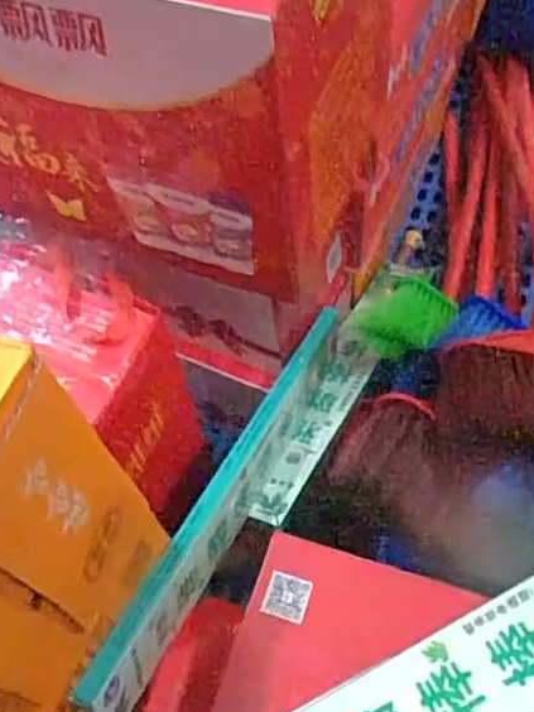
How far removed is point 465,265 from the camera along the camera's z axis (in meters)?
1.234

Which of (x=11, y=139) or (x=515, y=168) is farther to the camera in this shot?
(x=515, y=168)

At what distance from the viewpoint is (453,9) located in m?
1.045

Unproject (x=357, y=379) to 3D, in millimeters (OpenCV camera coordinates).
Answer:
(109, 28, 893)

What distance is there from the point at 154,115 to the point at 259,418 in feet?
1.086

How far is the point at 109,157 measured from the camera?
0.582m

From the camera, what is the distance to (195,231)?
628 mm

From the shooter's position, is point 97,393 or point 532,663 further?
point 97,393

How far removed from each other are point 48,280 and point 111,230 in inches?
2.76

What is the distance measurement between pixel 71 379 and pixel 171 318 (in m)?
0.222

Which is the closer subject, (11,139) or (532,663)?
(532,663)

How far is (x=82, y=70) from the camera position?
1.661 feet

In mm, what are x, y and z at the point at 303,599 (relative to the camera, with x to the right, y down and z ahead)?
(27, 179, 547)

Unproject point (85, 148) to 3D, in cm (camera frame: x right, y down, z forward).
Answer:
(-13.9, -15.9, 58.1)

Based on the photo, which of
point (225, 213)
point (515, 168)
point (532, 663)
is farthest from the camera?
point (515, 168)

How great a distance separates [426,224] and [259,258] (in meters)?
0.654

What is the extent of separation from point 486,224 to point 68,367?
2.659 feet

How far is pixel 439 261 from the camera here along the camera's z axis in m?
1.231

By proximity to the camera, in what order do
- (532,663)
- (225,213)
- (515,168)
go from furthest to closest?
(515,168) > (225,213) > (532,663)

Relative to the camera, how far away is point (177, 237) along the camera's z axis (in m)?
0.645

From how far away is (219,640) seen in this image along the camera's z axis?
1.996ft

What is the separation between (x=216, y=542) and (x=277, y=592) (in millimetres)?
130

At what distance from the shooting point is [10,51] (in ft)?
1.663
